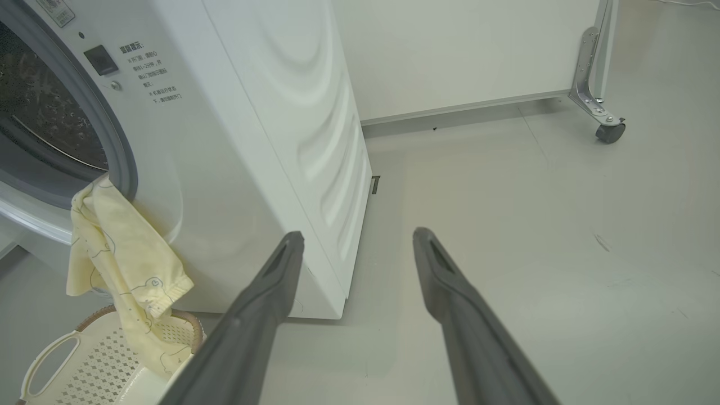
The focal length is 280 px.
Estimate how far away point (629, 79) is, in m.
0.970
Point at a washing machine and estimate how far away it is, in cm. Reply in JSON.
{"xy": [253, 141], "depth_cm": 29.3}
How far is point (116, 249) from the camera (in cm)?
37.8
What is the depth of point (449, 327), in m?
0.077
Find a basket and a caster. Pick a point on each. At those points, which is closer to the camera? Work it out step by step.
Basket: at (85, 365), depth ≈ 48.4 cm
Caster: at (607, 129), depth ≈ 72.1 cm
Depths: 48.4 < 72.1
Answer: basket
